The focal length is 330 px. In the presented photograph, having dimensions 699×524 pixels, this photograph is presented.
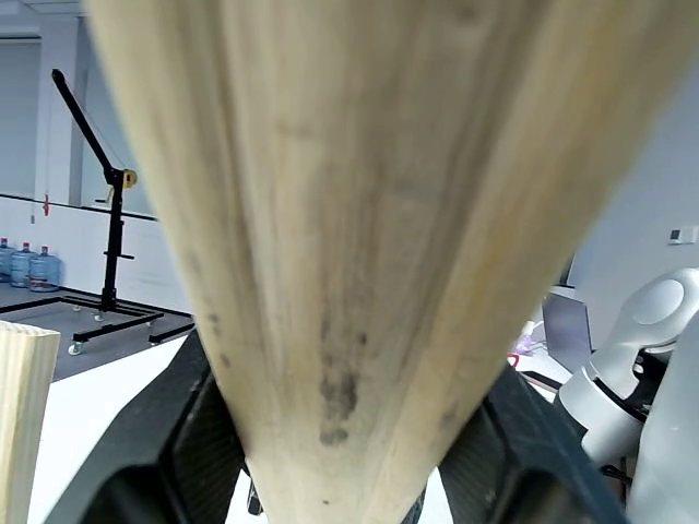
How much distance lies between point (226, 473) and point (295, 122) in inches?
2.55

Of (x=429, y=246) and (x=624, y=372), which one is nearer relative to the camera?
(x=429, y=246)

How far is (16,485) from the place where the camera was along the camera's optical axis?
0.531 feet

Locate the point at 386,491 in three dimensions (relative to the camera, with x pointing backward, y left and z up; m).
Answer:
(-0.073, -0.008, -0.045)

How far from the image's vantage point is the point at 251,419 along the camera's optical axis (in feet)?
0.204

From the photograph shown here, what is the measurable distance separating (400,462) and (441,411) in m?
0.016

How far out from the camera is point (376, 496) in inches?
2.91

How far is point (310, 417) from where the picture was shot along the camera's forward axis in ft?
0.193

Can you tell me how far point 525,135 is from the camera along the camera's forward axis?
0.116 feet

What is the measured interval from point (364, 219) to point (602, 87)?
0.027 meters

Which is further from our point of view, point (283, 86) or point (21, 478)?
point (21, 478)

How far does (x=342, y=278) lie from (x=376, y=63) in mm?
24

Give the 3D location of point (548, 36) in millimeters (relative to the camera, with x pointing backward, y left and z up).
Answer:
(-31, -19, 23)

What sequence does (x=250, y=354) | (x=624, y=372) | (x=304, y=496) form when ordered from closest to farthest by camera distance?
(x=250, y=354), (x=304, y=496), (x=624, y=372)

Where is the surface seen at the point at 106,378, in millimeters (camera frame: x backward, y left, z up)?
(-572, 418, -158)

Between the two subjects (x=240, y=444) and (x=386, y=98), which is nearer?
(x=386, y=98)

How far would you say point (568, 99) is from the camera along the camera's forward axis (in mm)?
34

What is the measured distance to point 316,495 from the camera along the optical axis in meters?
0.075

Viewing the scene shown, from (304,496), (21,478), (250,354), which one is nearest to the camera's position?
(250,354)

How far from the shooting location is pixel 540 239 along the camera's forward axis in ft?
0.139

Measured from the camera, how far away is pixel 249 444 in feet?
0.222

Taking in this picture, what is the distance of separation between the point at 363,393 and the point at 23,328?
0.192 metres
